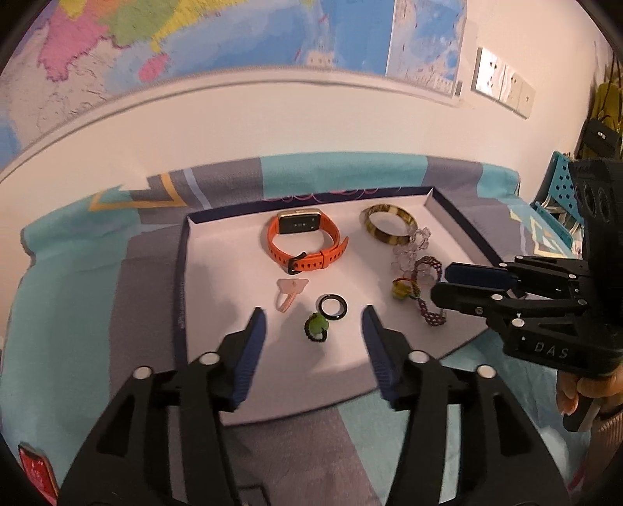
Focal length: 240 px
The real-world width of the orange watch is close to 67 mm.
